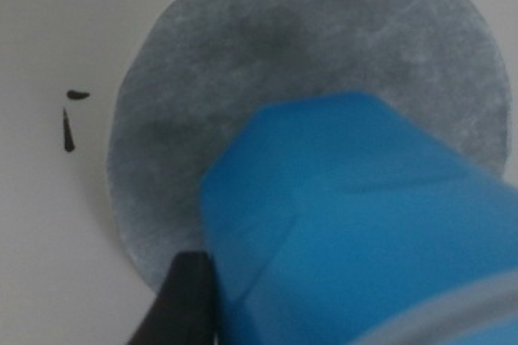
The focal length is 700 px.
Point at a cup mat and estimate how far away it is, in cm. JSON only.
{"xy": [223, 51], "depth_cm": 12.7}
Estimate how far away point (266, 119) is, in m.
0.13
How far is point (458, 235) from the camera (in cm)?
13.5
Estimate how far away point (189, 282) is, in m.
0.10
